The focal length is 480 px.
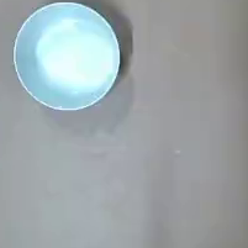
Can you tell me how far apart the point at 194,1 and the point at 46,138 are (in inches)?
9.63

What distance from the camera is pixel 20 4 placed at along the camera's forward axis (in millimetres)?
585

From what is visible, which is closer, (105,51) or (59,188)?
(105,51)

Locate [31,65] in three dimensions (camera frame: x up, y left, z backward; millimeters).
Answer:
(68, 108, -577)

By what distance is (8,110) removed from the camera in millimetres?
604

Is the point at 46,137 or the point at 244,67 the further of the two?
the point at 46,137

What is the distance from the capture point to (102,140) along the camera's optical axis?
59.4 cm

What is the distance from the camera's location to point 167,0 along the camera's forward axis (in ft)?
1.841

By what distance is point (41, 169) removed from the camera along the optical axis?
0.609 meters

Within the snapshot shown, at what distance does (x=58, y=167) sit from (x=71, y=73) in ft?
0.388

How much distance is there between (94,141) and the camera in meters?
0.595

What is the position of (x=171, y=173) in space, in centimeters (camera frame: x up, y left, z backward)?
(-6.1, -6.0, -58.8)

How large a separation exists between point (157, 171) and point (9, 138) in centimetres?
18.9

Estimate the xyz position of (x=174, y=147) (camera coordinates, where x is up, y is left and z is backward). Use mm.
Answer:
(-29, -63, -583)

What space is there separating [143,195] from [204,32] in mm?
212

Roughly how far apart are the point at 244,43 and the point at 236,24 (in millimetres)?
25

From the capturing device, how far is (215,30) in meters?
0.558

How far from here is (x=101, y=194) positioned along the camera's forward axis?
1.978ft

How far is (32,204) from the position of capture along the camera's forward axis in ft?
2.022

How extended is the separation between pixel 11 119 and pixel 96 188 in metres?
0.136

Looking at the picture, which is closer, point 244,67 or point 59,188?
point 244,67
